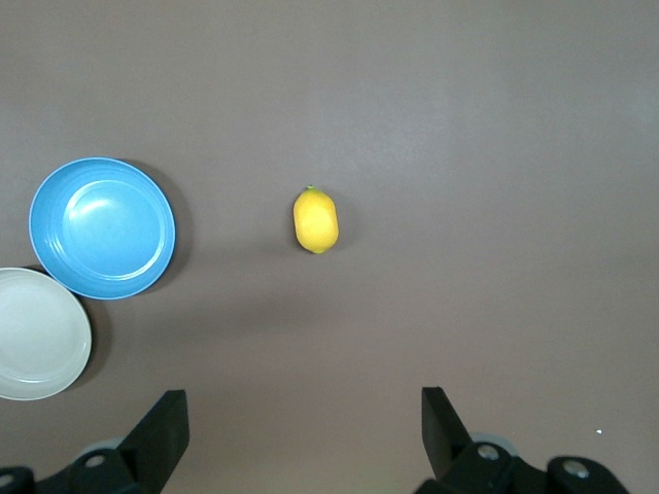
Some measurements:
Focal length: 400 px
On a crowded shelf, which would be harder to squeeze into a gap, the blue plate seen at (101, 218) or the lemon?
1: the blue plate
2: the lemon
1
When the blue plate seen at (101, 218) is dragged toward the photo's centre, which side of it trails, left or right?
1: right
2: left
2
